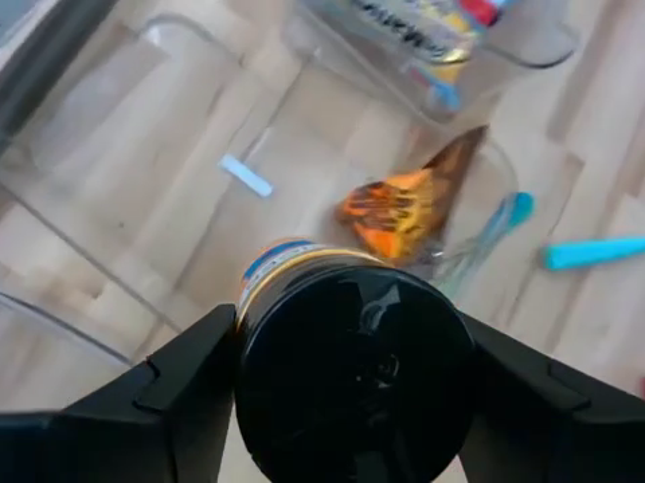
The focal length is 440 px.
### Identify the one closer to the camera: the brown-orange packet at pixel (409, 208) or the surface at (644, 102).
the brown-orange packet at pixel (409, 208)

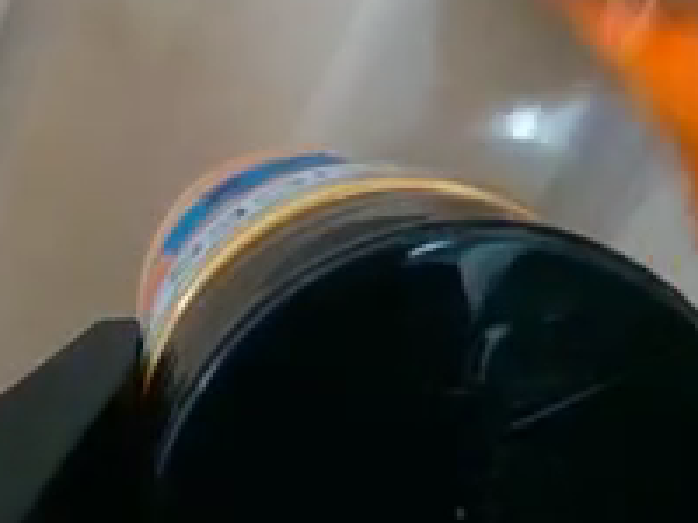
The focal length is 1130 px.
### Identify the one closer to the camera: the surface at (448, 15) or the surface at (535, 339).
the surface at (535, 339)

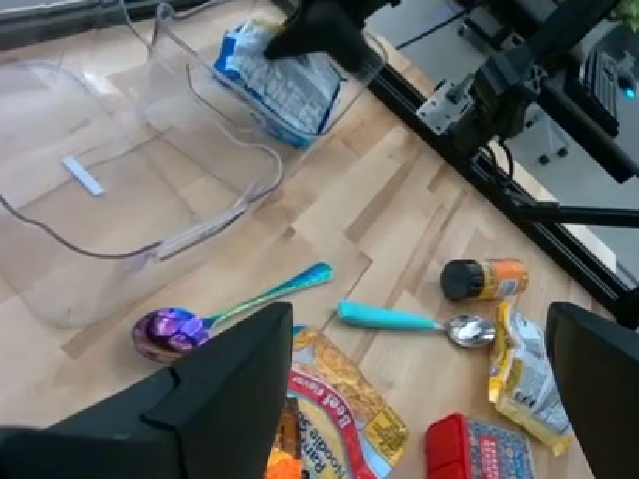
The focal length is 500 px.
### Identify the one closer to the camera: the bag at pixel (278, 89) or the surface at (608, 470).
the surface at (608, 470)

